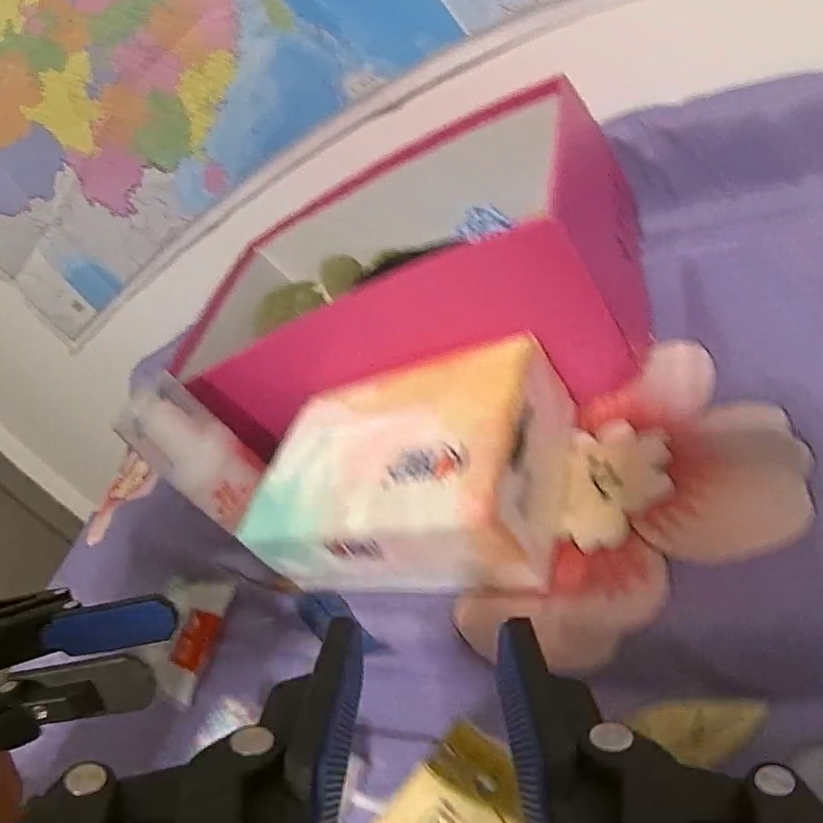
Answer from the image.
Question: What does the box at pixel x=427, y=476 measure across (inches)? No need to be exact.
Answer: about 4 inches

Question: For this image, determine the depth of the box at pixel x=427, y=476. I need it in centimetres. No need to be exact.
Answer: about 18 centimetres

